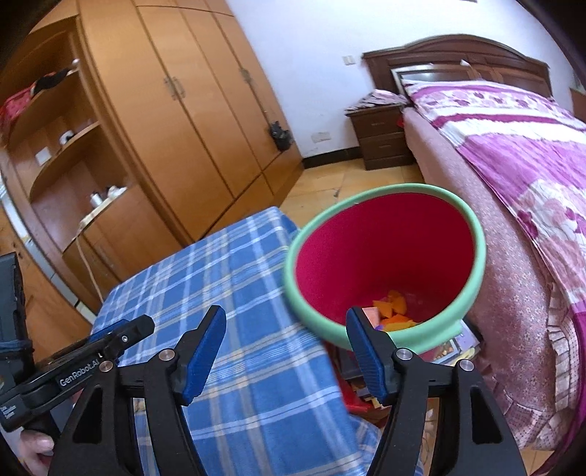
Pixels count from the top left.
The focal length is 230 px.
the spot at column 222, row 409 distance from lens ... 18.4 centimeters.
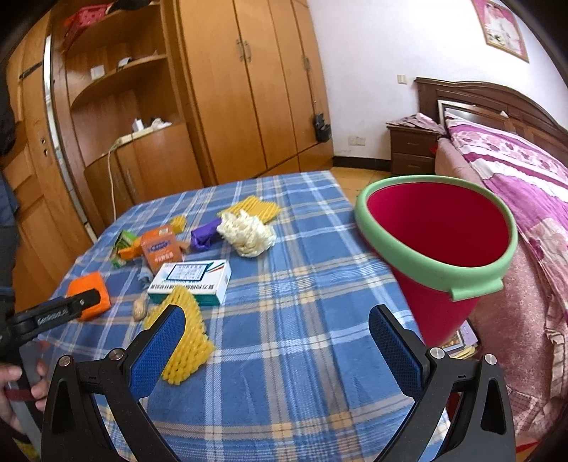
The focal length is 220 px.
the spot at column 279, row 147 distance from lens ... 133.9 centimeters.
